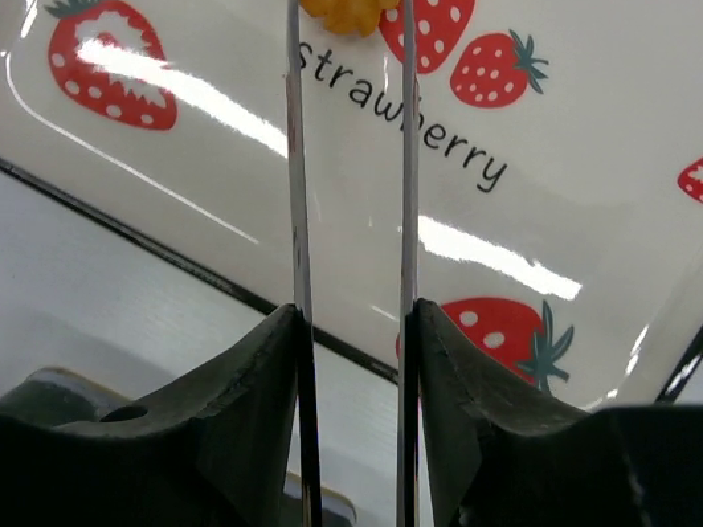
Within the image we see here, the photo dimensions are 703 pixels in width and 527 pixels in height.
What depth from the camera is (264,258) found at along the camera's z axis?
236 millimetres

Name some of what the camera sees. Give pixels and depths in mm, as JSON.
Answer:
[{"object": "strawberry tray", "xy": [587, 98], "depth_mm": 228}]

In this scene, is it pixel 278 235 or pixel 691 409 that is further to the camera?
pixel 278 235

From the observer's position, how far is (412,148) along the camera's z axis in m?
0.230

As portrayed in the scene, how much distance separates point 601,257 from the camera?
24.0cm

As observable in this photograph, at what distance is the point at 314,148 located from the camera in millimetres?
229

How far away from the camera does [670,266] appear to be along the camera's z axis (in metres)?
0.241

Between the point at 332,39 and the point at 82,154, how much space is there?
0.118 m

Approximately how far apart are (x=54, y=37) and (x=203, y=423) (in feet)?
0.705

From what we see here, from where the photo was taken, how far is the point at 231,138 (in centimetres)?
22.7

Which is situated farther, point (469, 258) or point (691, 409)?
point (469, 258)

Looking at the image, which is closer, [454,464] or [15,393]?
[454,464]

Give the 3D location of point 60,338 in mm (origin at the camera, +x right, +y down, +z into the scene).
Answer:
(-131, 34, 242)

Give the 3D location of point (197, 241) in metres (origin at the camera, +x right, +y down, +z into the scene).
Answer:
(-0.067, -0.010, 0.234)

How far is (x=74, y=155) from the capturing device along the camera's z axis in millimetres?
225

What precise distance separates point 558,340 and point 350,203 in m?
0.119

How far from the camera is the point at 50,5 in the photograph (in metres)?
0.216

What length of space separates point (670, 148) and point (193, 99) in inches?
8.51
